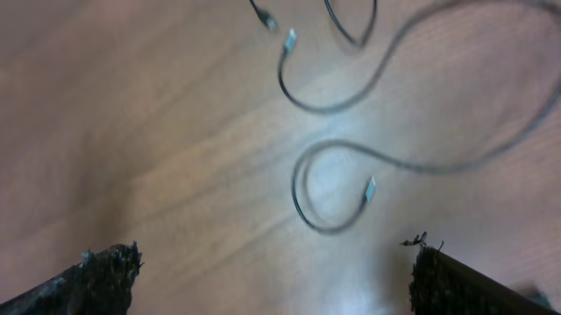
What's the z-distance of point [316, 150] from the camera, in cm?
42.2cm
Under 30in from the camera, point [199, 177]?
yes
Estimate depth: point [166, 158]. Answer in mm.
492mm
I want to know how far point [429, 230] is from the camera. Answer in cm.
37.7cm
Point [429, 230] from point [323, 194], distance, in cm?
14.9cm
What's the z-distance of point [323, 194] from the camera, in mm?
417mm
